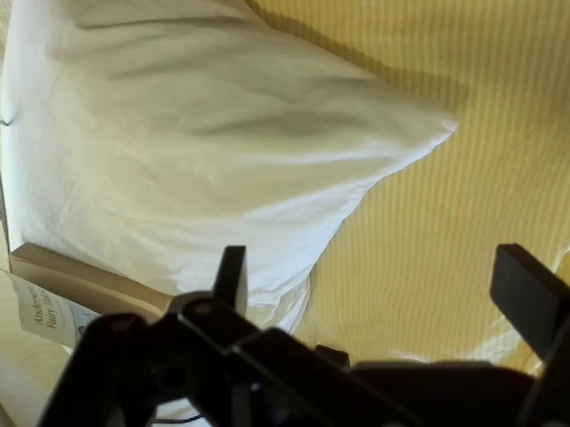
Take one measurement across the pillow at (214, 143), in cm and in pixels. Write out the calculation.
Real size ≈ 34.9 cm
Opposite edges: (3, 65), (362, 198)
Apparent size = √((362 - 3)² + (198 - 65)²) = 383 px
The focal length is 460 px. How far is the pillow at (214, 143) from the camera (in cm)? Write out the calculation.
Distance = focal length × real size / apparent size = 460 × 34.9 / 383 = 41.9 cm
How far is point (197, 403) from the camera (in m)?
0.115
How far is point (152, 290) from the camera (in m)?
0.483
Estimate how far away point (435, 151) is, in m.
0.458
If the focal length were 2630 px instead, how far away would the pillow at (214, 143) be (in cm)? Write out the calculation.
Distance = focal length × real size / apparent size = 2630 × 34.9 / 383 = 239.7 cm
